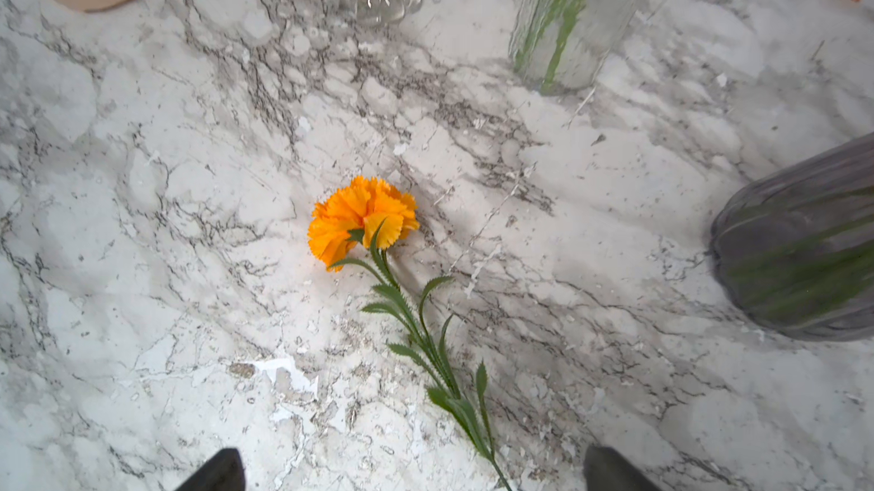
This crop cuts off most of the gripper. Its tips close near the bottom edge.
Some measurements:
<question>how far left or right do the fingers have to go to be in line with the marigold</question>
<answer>From here, 0.9 inches left.</answer>
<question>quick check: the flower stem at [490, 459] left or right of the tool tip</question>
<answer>For the flower stem at [490, 459], it's right.</answer>
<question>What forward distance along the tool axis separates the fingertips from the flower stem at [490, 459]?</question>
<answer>The flower stem at [490, 459] is 3.4 inches ahead.</answer>
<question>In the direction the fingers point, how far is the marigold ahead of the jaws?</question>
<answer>6.3 inches.</answer>
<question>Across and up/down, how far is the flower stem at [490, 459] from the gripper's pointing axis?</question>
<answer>You'd move 1.9 inches right and 4.2 inches down.</answer>
